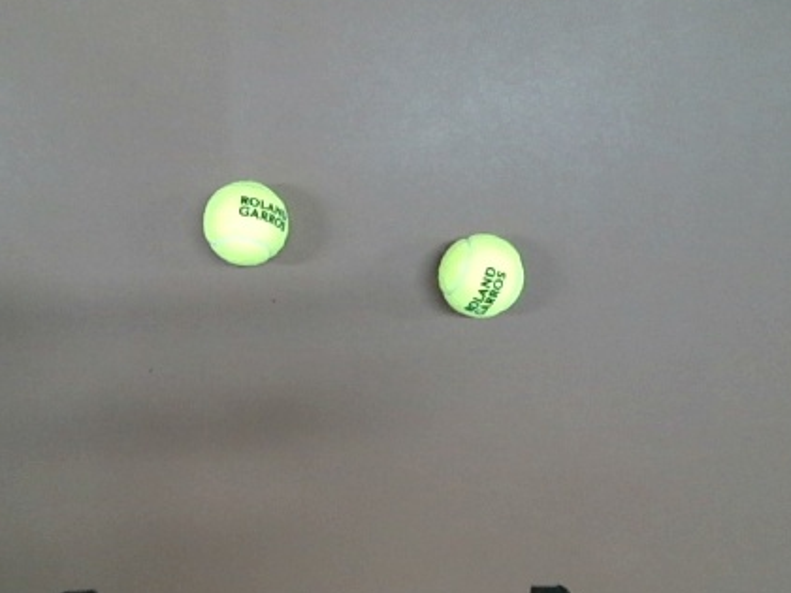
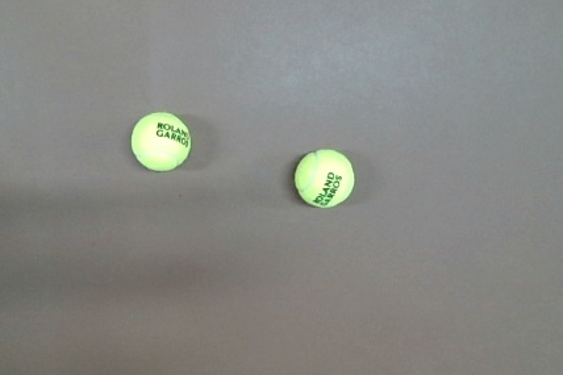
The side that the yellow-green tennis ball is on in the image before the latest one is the left.
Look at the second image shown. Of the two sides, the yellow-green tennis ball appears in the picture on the left.
